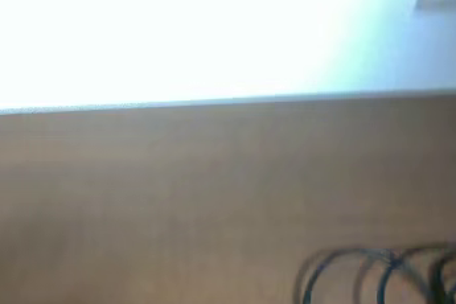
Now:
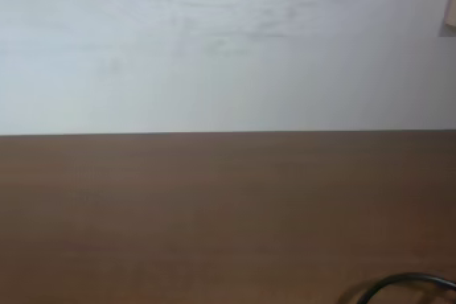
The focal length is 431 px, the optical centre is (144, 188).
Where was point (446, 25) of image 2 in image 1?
[421, 0]
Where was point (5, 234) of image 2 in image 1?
[31, 214]
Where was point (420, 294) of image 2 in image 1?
[363, 261]
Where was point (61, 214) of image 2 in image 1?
[76, 193]
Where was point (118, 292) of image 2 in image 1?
[129, 265]
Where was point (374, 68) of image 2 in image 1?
[353, 39]
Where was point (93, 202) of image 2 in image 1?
[101, 180]
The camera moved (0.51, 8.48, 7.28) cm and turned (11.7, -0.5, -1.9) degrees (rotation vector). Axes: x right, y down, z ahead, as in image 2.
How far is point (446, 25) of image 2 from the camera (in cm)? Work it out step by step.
In image 1: (421, 0)
Lens distortion: small
Without the rotation = (421, 0) rotated by (-11.7, 0.5, 1.9) degrees = (413, 105)
Parallax in y = 105 - 25 = 80 px
Pixels from centre = 105 - 188 = -83 px
Depth = (focal length * move down - pixels from centre * move ahead) / parallax = (431 * 8.48 - (-83) * 7.28) / 80 = (3654.88 - (-604.24)) / 80 = 4259.12 / 80 = 53.2 cm
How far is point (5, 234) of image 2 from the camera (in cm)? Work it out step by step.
In image 1: (31, 214)
Lens distortion: small
Without the rotation = (31, 214) rotated by (-11.7, 0.5, 1.9) degrees = (29, 301)
Parallax in y = 301 - 234 = 67 px
Pixels from centre = 301 - 188 = 113 px
Depth = (focal length * move down - pixels from centre * move ahead) / parallax = (431 * 8.48 - 113 * 7.28) / 67 = (3654.88 - 822.64) / 67 = 2832.24 / 67 = 42.3 cm
